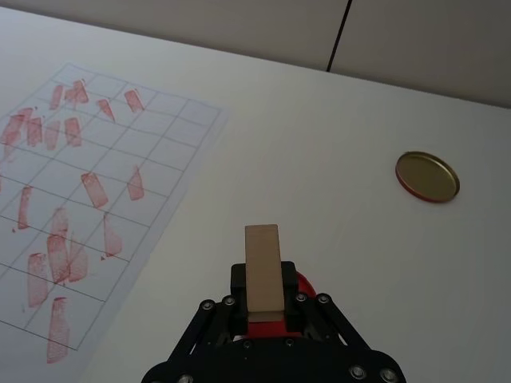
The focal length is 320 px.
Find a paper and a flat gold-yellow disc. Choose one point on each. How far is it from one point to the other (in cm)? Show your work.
Paper: at (97, 183), depth ≈ 28.0 cm
Flat gold-yellow disc: at (427, 176), depth ≈ 32.6 cm
Offset in the image plane ≈ 32.1 cm
Depth offset = 32.6 - 28.0 = 4.6 cm
Straight-line distance = √(offset in the image plane² + depth offset²) = √(32.1² + 4.6²) = 32.4 cm
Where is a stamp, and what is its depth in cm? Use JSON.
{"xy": [263, 267], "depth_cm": 15.8}
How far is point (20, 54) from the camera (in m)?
0.361
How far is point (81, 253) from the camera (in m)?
0.245
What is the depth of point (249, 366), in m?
0.107
